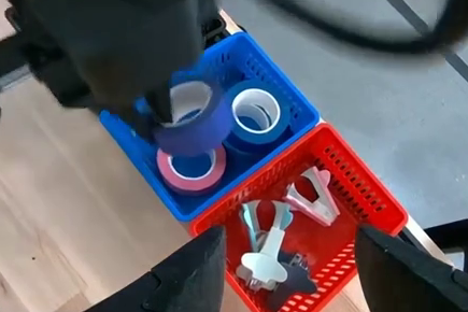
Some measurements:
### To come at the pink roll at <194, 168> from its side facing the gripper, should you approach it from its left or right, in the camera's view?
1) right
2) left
1

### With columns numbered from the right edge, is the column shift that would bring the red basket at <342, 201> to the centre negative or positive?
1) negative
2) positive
2

